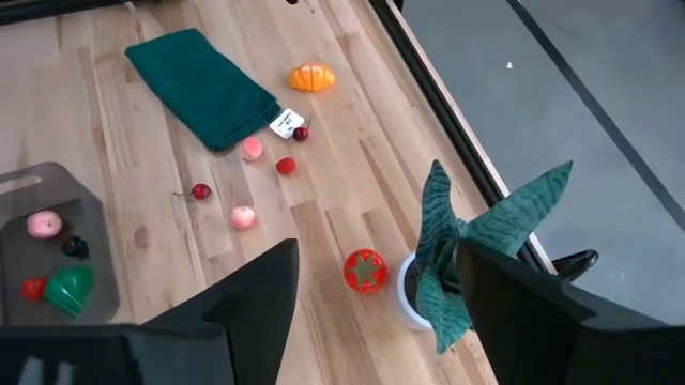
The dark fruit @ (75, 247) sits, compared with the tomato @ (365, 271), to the left in the photo.
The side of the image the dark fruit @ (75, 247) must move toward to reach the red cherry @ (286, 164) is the right.
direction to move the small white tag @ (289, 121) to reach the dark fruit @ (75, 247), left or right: left
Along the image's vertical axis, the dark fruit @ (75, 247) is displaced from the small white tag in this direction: down.
